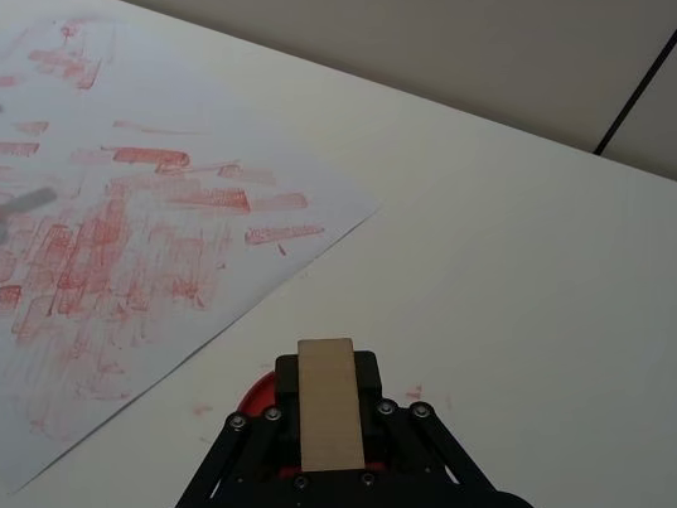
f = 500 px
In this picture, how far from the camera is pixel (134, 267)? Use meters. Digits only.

0.233

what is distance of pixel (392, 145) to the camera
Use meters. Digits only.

0.317

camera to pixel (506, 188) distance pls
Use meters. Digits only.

0.307

